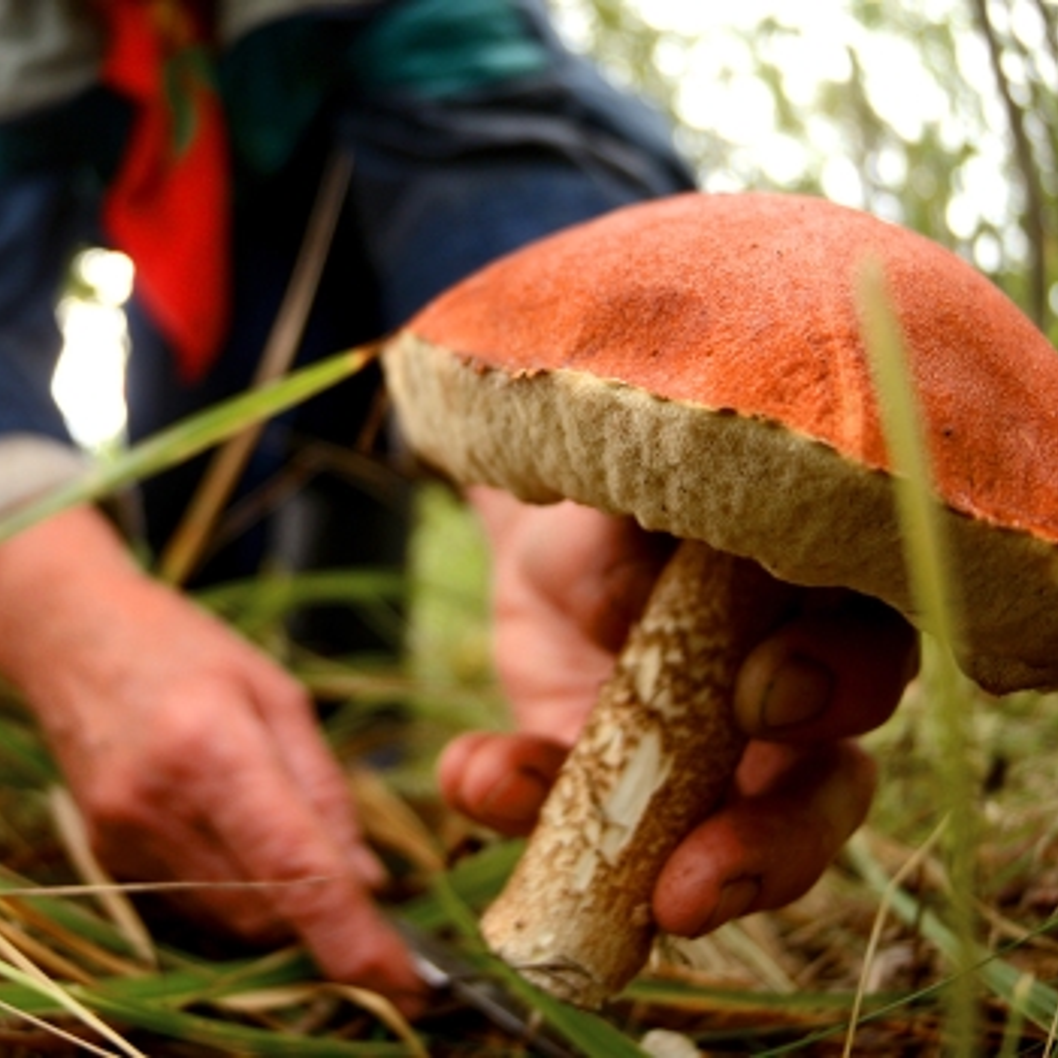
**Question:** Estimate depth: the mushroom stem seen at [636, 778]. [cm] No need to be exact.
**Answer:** 25 cm

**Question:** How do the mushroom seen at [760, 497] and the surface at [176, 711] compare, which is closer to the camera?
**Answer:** the mushroom seen at [760, 497]

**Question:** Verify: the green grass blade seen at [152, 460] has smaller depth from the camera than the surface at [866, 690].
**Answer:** nope

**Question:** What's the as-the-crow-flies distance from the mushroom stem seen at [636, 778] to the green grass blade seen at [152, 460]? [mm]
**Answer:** 150 mm

